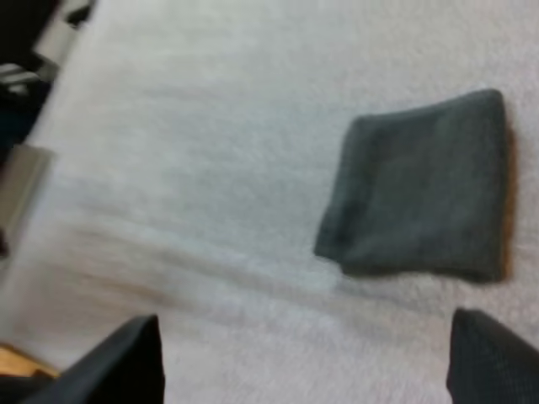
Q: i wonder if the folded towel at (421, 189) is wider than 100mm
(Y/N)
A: Y
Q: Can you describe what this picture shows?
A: A dark grey piece of fabric lies on a pale surface, with dark gripper fingers at the bottom edge and some blurry objects off to the left.
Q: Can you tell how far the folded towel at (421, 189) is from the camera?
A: approx. 444mm
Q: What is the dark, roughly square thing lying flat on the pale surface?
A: It looks like a folded piece of cloth.
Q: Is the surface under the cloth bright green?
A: No, it's a pale whitish grey.
